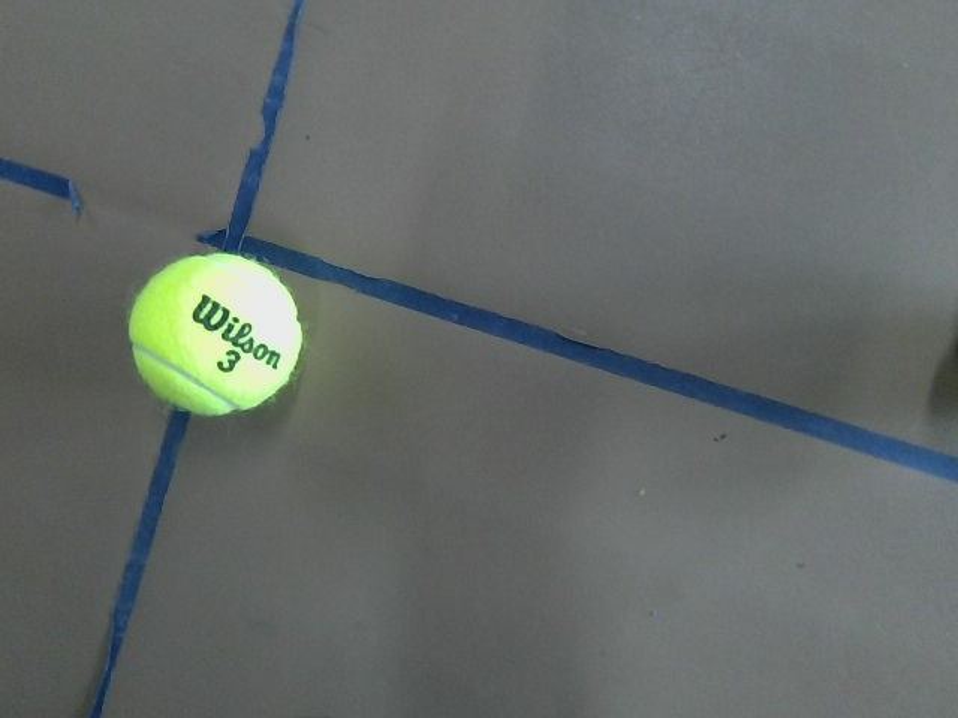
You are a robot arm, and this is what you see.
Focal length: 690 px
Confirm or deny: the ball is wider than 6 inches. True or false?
False

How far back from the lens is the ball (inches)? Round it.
11 inches

